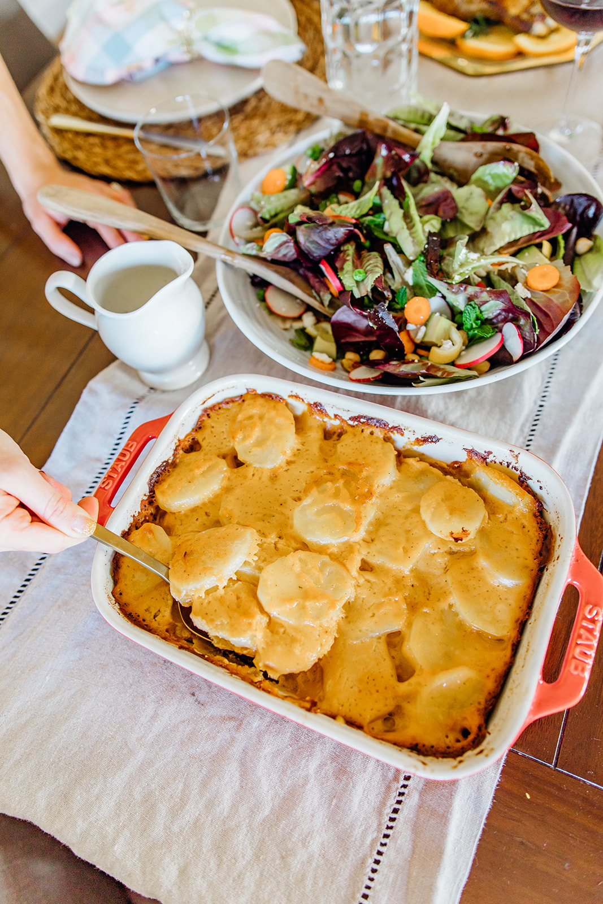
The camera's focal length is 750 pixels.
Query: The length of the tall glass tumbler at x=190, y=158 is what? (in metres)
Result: 0.127 metres
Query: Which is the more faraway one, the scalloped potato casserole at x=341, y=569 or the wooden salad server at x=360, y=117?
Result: the wooden salad server
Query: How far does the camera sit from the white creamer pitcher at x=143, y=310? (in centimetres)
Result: 53.2 centimetres
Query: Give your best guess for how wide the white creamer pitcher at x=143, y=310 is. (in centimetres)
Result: 11.5 centimetres
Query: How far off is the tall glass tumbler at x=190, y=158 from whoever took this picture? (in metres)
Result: 0.686 metres
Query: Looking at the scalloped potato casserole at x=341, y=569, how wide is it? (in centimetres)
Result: 25.1 centimetres
